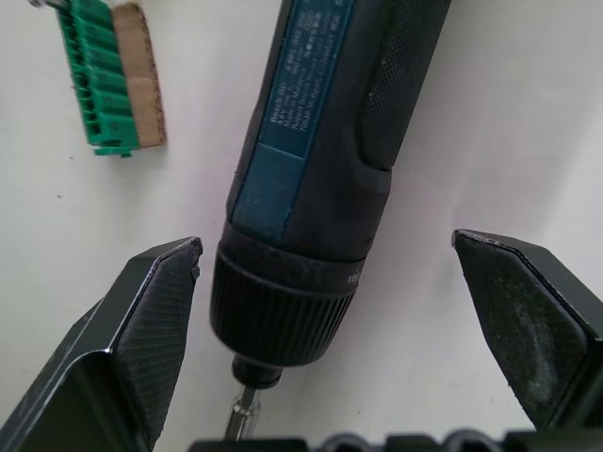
Prompt: Looking at this photo, what's the depth of the spot at pixel <547, 115>?
(A) 9.7 cm (B) 5.0 cm
Response: (A) 9.7 cm

Prompt: Looking at this photo, what's the depth of the spot at pixel <335, 38>?
(A) 7.6 cm (B) 4.2 cm (C) 2.3 cm
Response: (A) 7.6 cm

Prompt: Looking at this photo, what's the depth of the spot at pixel <574, 415>?
(A) 27.6 cm (B) 12.9 cm (C) 6.1 cm (D) 2.9 cm
Response: (C) 6.1 cm

Prompt: Looking at this photo, what's the depth of the spot at pixel <321, 245>?
(A) 4.0 cm (B) 19.1 cm (C) 8.7 cm
Response: (C) 8.7 cm

Prompt: Looking at this photo, what's the depth of the spot at pixel <582, 305>?
(A) 8.8 cm (B) 6.2 cm
Response: (B) 6.2 cm

Prompt: Looking at this photo, what's the depth of the spot at pixel <180, 129>?
(A) 6.7 cm (B) 3.9 cm (C) 11.4 cm (D) 2.3 cm
Response: (C) 11.4 cm

Prompt: distance from the spot at pixel <180, 129> to the spot at pixel <574, 415>?
(A) 5.3 cm (B) 3.6 cm (C) 11.6 cm (D) 7.9 cm
Response: (C) 11.6 cm

Prompt: At what distance from the camera does the spot at pixel <459, 215> appear?
(A) 45.4 cm (B) 21.9 cm (C) 10.5 cm
Response: (C) 10.5 cm

